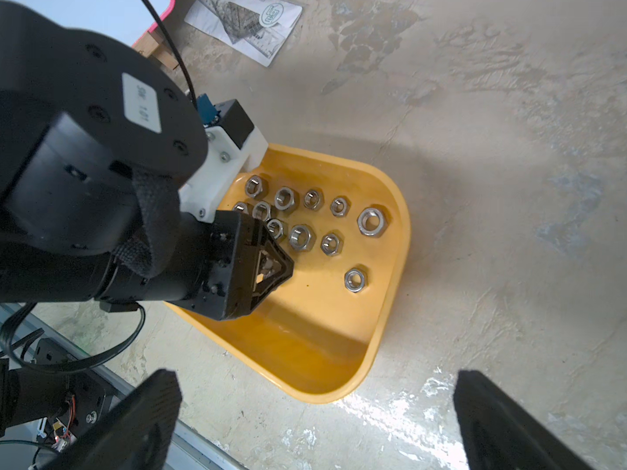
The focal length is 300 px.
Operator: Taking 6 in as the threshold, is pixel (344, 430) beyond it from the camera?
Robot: Yes
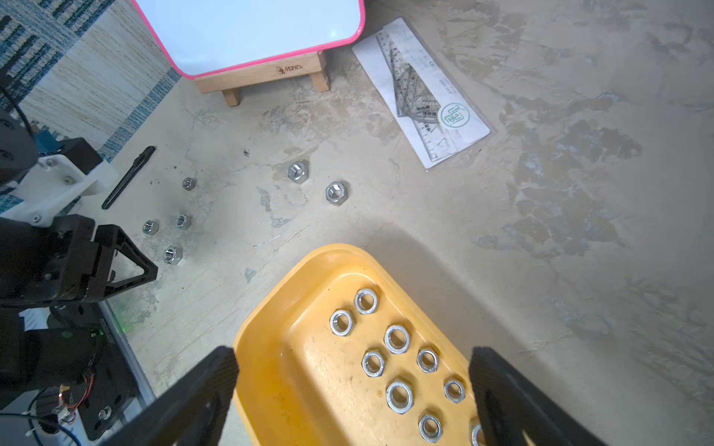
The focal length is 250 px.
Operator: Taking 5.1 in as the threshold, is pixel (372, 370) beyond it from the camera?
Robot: Yes
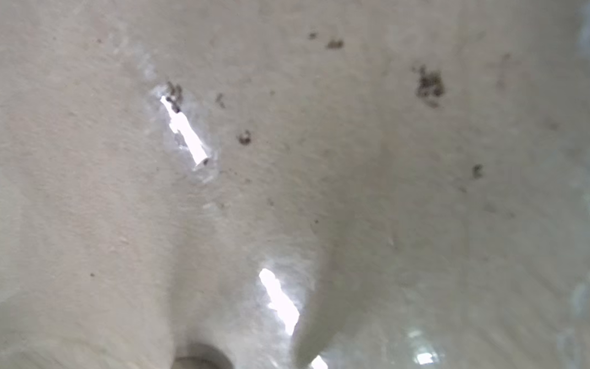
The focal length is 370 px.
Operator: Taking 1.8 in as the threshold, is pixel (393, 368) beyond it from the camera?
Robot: Yes
